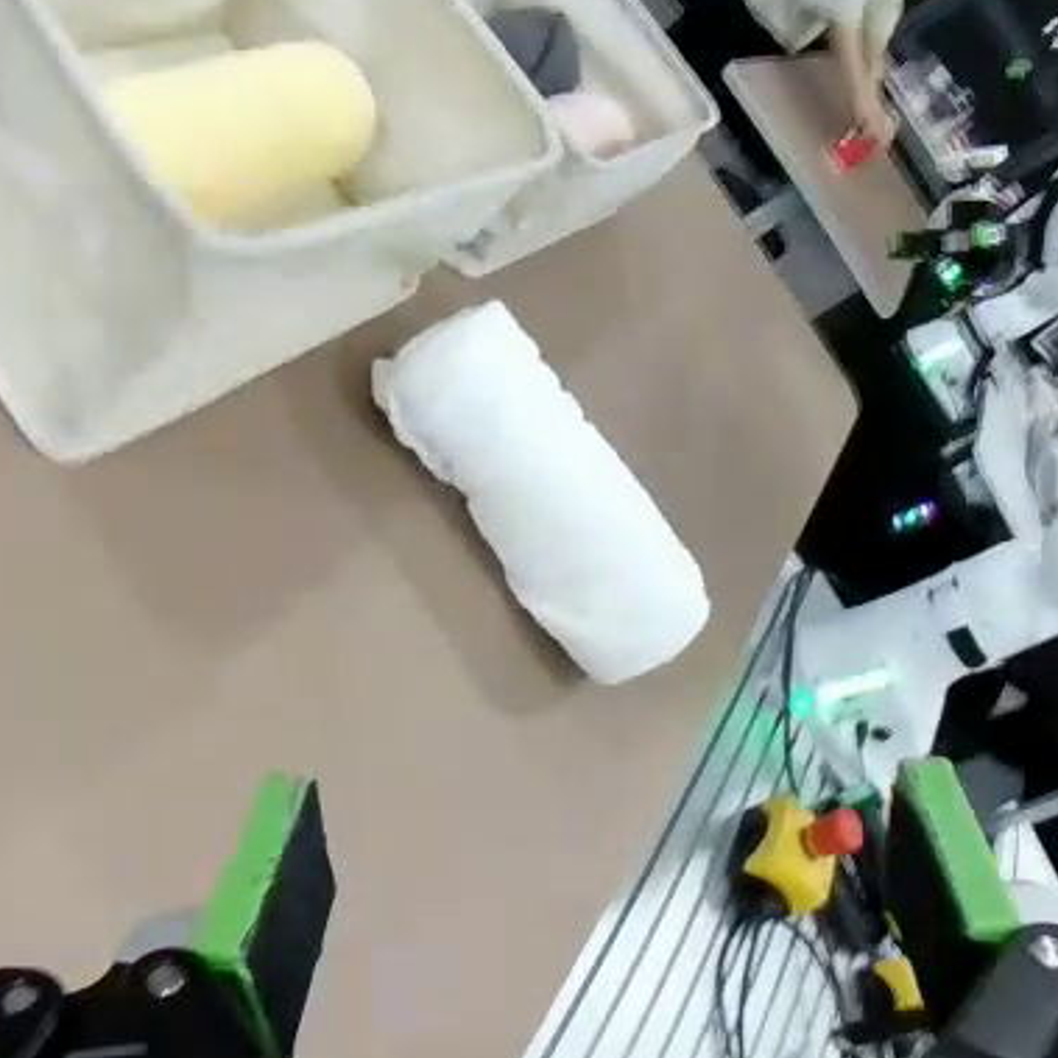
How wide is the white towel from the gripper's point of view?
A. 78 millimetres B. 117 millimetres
A.

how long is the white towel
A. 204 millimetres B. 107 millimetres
A.

